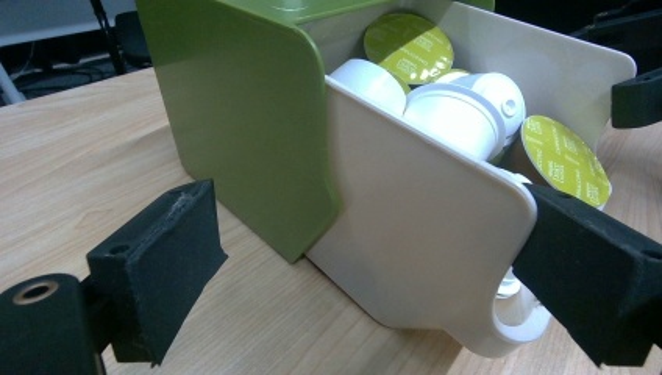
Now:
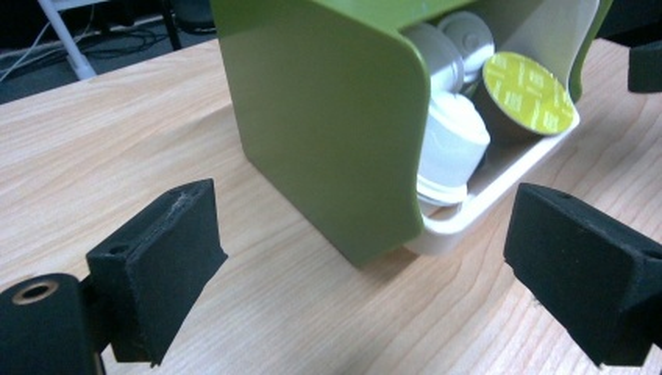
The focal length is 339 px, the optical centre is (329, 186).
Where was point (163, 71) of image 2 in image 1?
[101, 95]
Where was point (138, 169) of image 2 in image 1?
[69, 187]
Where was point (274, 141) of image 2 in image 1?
[207, 147]
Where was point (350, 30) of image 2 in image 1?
[255, 26]
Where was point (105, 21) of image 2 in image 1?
[47, 58]
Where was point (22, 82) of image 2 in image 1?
out of view
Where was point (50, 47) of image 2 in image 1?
out of view
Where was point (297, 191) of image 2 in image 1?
[232, 195]
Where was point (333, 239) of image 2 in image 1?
[269, 240]
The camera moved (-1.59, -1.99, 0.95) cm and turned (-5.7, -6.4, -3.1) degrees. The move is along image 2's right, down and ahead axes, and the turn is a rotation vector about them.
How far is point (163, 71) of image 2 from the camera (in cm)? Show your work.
Same point in image 1: (101, 95)
Lens distortion: small
With the camera's turn undone = (101, 95) rotated by (5.7, 6.4, 3.1) degrees = (152, 54)
Shift in y = 54 - 71 = -17 px
Pixels from centre = 54 - 186 = -132 px
Depth = (focal length * move down - pixels from centre * move ahead) / shift = (339 * (-1.99) - (-132) * 0.95) / (-17) = (-674.61 - (-125.4)) / (-17) = -549.21 / (-17) = 32.3 cm
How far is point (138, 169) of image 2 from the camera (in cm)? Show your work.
Same point in image 1: (69, 187)
Lens distortion: small
With the camera's turn undone = (69, 187) rotated by (5.7, 6.4, 3.1) degrees = (124, 142)
Shift in y = 142 - 169 = -27 px
Pixels from centre = 142 - 186 = -44 px
Depth = (focal length * move down - pixels from centre * move ahead) / shift = (339 * (-1.99) - (-44) * 0.95) / (-27) = (-674.61 - (-41.8)) / (-27) = -632.81 / (-27) = 23.4 cm
